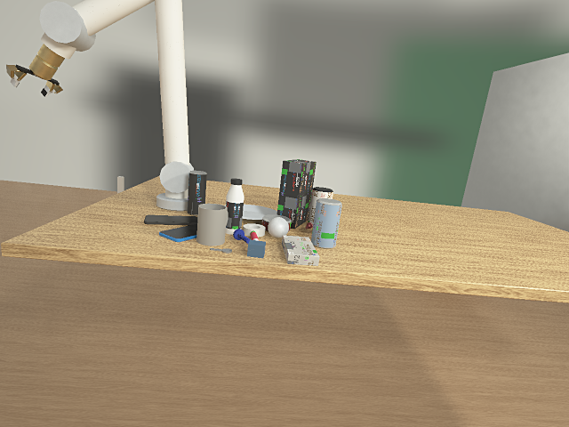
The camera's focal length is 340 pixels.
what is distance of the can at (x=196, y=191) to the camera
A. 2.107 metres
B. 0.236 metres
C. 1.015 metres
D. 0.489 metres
C
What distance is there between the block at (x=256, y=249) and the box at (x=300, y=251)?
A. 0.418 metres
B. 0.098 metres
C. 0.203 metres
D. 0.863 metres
B
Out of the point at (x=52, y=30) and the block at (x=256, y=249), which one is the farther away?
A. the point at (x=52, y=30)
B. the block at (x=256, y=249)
A
